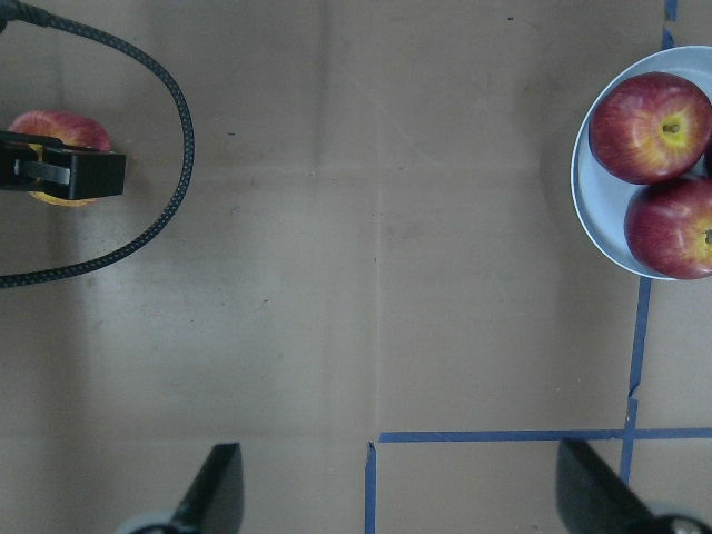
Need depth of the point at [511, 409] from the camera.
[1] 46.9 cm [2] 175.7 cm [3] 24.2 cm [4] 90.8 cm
[1] 46.9 cm
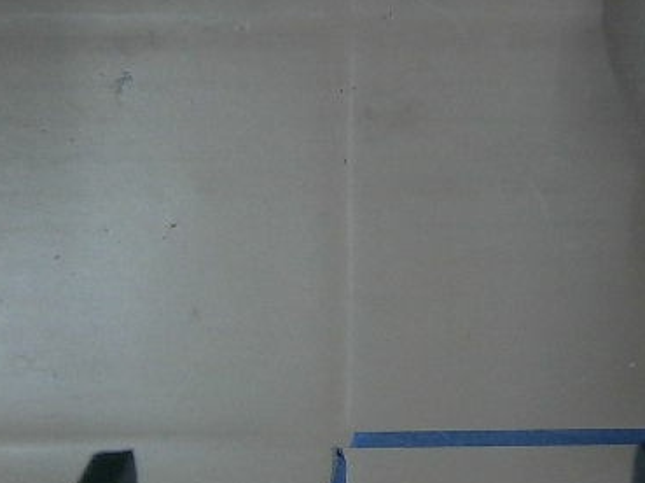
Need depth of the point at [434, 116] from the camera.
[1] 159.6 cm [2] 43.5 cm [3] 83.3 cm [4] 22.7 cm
[2] 43.5 cm
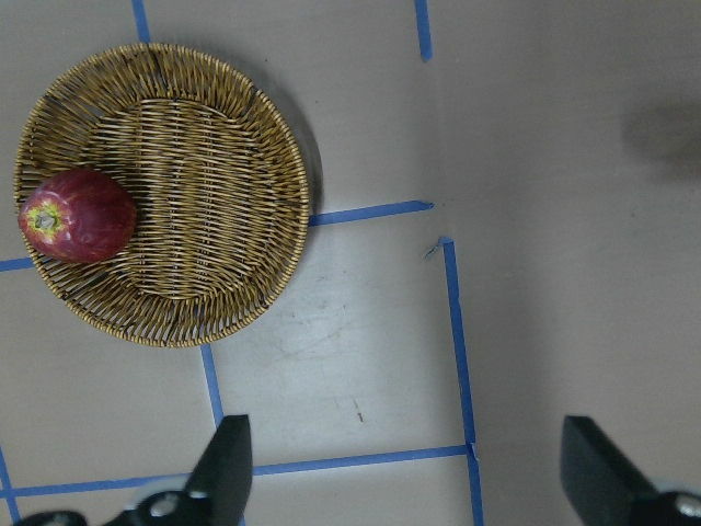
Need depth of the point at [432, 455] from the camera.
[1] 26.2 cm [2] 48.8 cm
[2] 48.8 cm
